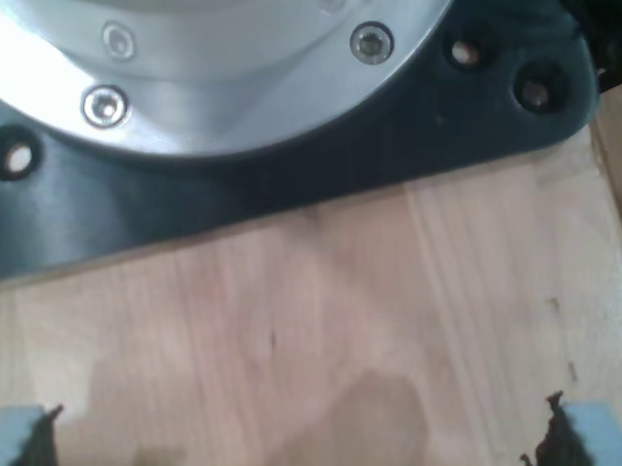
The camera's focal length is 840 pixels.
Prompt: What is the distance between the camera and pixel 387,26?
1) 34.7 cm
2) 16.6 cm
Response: 2) 16.6 cm

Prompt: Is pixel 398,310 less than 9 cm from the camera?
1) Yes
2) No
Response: 2) No

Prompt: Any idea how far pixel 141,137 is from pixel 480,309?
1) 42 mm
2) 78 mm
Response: 2) 78 mm

